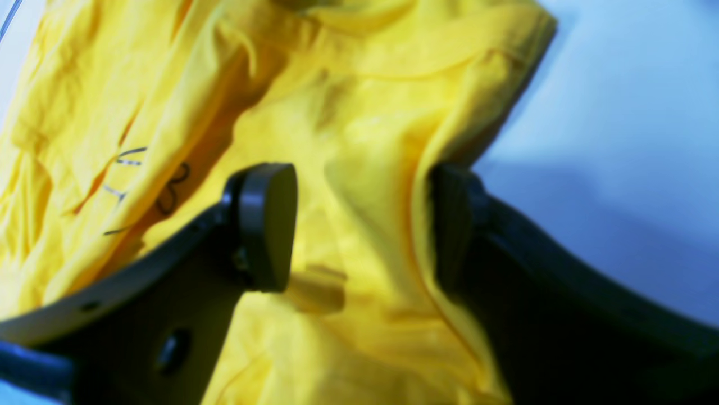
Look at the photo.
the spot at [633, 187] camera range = 10.2 cm
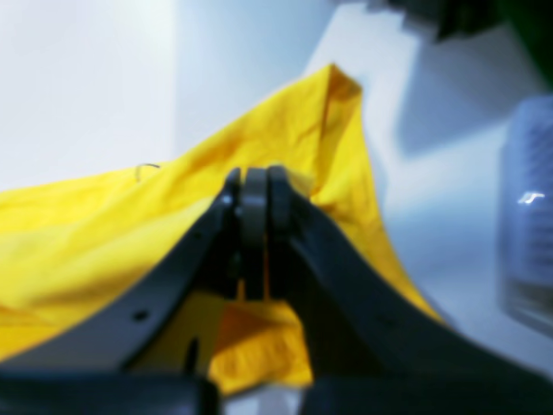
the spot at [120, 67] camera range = 35.9 cm
